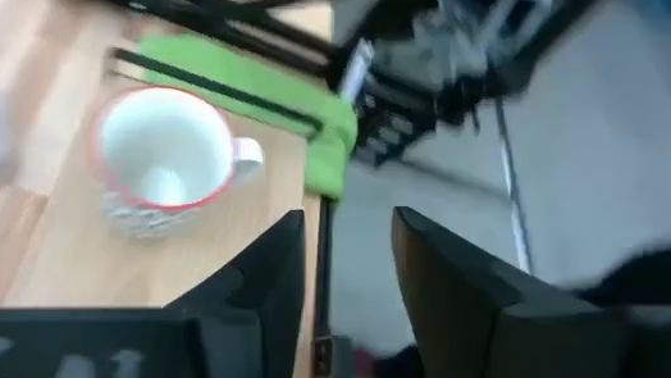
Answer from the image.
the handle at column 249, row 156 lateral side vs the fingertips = left
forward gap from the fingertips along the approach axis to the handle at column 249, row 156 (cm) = 18.4
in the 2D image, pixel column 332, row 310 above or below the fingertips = below
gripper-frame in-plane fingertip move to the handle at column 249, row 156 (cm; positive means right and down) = [-5.4, 4.9]
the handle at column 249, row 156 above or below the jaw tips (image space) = above
